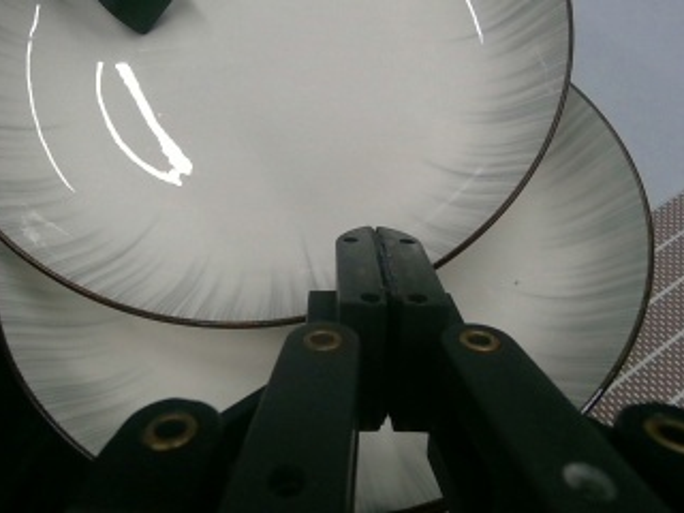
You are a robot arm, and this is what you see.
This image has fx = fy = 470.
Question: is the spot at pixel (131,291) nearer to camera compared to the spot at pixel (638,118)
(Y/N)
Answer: Y

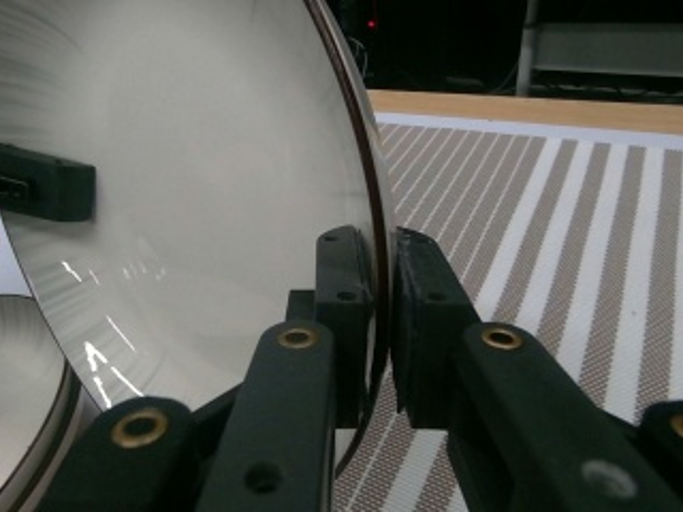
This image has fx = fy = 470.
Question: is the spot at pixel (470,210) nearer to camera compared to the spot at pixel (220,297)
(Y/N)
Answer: N

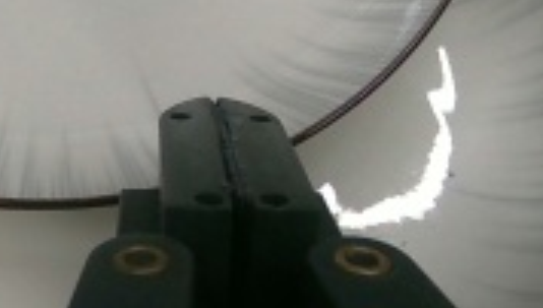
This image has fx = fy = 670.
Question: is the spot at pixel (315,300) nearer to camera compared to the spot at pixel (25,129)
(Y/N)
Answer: Y

